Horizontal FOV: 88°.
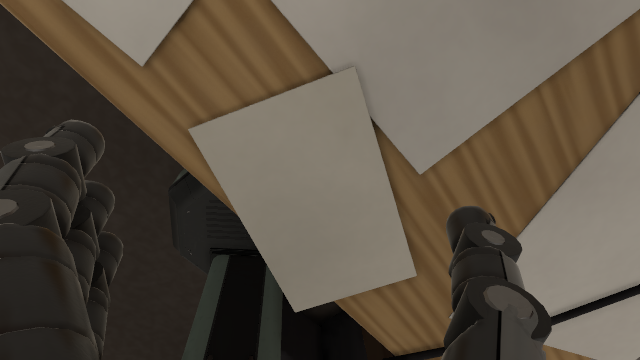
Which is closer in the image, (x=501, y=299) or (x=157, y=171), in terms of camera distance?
(x=501, y=299)

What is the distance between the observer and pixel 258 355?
776 mm

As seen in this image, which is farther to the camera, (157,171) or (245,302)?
(157,171)

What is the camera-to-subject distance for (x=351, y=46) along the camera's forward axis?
0.38 m

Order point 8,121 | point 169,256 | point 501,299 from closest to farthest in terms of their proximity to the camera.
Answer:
point 501,299 → point 8,121 → point 169,256

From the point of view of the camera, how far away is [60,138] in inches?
3.79

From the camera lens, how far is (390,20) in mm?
373

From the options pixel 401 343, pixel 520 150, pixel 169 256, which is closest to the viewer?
pixel 520 150

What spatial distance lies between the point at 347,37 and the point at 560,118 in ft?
1.02

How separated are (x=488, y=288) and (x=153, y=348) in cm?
195.8

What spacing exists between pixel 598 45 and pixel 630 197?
26.1cm

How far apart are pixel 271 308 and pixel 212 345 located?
0.574 feet

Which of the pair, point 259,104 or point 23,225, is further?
point 259,104

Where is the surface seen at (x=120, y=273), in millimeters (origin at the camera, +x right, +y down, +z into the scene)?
(-852, 399, 1417)

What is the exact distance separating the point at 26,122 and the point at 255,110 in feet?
3.72

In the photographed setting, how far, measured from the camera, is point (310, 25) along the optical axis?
0.37m

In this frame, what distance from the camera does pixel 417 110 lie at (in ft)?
1.39

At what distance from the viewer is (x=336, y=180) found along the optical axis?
460 mm

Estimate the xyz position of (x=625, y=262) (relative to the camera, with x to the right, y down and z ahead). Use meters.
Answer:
(0.534, 0.144, 0.580)

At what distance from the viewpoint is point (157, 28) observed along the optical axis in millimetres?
359

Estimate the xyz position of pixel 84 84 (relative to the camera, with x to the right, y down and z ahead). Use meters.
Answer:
(-0.751, -0.304, 1.058)

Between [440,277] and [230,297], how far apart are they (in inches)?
23.36

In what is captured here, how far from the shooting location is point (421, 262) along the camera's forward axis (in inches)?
21.64
